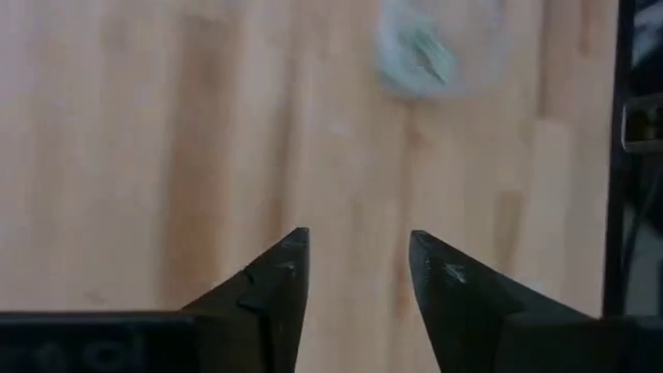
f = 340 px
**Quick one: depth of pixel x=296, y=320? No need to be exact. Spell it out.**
Nine centimetres.

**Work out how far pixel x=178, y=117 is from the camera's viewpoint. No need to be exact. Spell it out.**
Twenty-three centimetres.

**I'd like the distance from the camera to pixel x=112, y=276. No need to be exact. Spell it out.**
Twenty-two centimetres.

